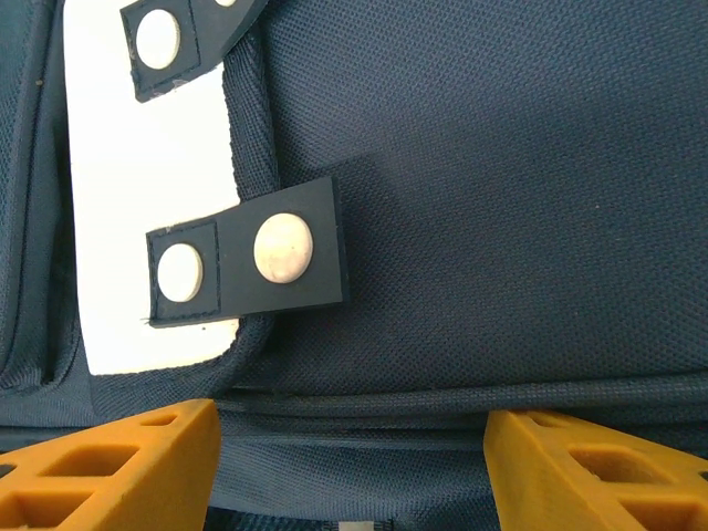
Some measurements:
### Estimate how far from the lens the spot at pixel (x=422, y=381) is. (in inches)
3.6 in.

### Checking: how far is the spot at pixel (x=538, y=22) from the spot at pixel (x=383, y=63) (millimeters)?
30 mm.

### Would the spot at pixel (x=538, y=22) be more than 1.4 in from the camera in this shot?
Yes.

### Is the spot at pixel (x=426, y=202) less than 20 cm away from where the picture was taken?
Yes.

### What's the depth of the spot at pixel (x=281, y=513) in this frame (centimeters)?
11.4 cm.

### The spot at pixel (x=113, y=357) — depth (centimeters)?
11.4 cm.

